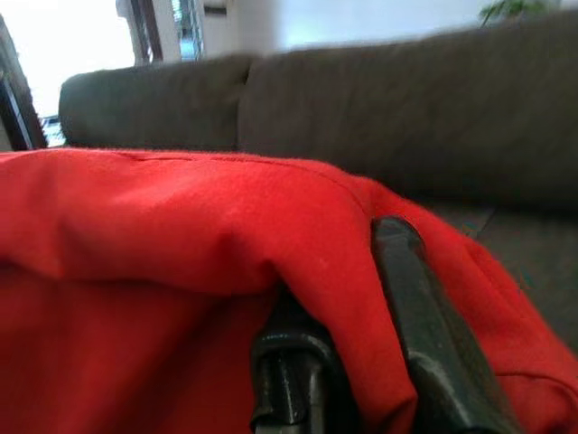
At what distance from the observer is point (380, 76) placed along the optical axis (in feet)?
1.531

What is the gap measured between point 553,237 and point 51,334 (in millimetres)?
455

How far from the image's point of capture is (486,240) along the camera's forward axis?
1.402 feet

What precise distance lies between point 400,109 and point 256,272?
1.433 feet

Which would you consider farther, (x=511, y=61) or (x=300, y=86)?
(x=300, y=86)

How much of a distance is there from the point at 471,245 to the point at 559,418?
0.047 m

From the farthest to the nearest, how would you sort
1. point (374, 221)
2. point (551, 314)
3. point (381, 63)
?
point (381, 63), point (551, 314), point (374, 221)

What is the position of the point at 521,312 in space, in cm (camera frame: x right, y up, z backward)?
(5.7, -2.4, -8.8)

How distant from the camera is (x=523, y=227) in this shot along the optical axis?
1.335 ft

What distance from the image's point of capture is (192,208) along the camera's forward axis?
6.5 cm

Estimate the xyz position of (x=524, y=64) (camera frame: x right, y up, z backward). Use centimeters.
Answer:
(24.9, 15.4, -37.8)

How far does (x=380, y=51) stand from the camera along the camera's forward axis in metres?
0.485

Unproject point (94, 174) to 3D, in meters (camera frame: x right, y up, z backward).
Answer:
(-0.048, 0.010, -0.090)

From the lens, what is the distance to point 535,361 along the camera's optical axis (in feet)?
0.247

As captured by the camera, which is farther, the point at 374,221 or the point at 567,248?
the point at 567,248

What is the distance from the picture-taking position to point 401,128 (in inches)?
17.78

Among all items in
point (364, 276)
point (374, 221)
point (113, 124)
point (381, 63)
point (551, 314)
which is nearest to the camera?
point (364, 276)

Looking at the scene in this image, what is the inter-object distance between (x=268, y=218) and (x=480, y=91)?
0.425 m

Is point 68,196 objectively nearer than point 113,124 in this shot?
Yes

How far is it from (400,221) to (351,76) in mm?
452

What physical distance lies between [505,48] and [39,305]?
469 mm

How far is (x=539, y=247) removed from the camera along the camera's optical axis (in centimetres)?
39.3

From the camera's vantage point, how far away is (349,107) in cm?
48.9
